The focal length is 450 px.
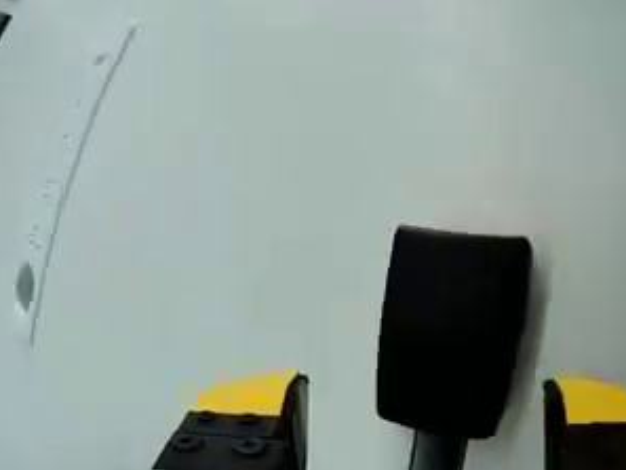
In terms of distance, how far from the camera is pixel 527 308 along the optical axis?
0.17m

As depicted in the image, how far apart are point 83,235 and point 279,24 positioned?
0.23 m

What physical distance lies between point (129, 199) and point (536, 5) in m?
0.31

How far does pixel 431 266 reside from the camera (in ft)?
0.55

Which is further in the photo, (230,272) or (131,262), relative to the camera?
(131,262)

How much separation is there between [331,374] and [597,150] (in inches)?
6.50

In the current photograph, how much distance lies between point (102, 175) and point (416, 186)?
0.27 metres

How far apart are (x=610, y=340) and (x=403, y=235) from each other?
0.324 ft

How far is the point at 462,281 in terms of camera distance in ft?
0.53

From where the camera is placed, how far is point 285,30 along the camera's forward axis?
0.29 meters

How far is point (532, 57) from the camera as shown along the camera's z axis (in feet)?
0.66

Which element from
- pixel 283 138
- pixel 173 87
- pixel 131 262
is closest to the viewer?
pixel 283 138

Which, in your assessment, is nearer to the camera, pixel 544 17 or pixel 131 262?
pixel 544 17

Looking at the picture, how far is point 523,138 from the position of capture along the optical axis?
19.3cm

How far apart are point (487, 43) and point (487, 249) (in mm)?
128

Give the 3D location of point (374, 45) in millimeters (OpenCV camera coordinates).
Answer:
(34, -115, 252)

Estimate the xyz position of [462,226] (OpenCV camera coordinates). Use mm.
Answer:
(68, -3, 197)

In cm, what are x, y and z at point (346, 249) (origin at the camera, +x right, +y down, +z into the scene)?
(1.7, 0.7, 22.3)

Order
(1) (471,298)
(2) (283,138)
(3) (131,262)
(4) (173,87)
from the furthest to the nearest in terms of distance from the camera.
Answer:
(4) (173,87), (3) (131,262), (2) (283,138), (1) (471,298)

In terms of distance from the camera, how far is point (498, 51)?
0.693 feet

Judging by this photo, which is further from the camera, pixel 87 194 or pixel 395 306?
pixel 87 194

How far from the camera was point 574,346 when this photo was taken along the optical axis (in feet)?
0.52

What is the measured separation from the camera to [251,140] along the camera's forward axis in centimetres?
27.6
